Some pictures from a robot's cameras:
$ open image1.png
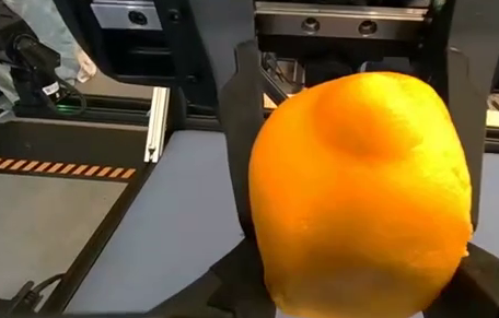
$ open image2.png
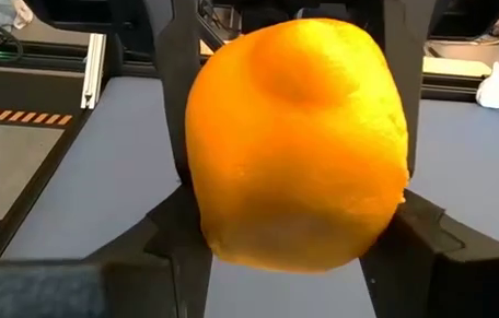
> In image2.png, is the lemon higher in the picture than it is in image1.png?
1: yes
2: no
1: yes
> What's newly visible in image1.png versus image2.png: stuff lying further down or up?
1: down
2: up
2: up
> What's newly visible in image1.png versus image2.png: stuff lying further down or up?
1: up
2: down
1: up
